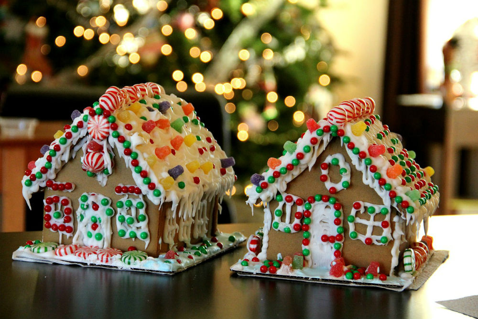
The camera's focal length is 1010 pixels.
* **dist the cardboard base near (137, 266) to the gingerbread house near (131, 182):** 0.078 metres
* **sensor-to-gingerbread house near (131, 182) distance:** 0.932 metres
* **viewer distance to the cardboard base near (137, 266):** 0.912 metres
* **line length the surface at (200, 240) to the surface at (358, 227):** 0.190 metres
